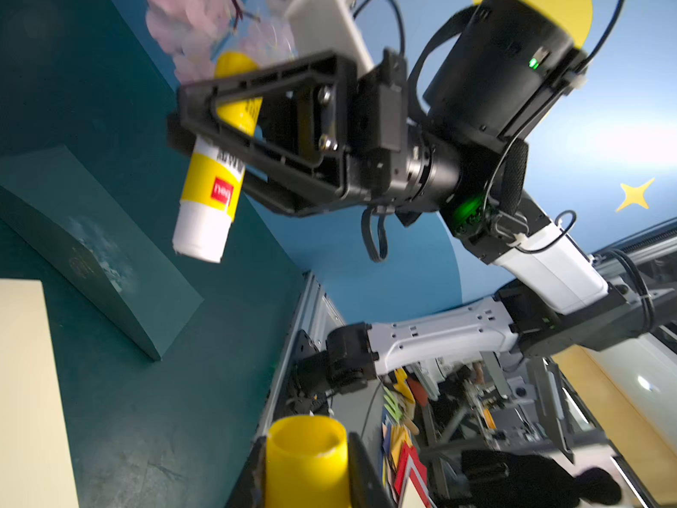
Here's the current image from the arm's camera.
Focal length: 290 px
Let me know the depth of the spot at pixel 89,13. 0.401 metres
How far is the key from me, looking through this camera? I can't tell, because I don't see any key.
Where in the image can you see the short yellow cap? 307,455
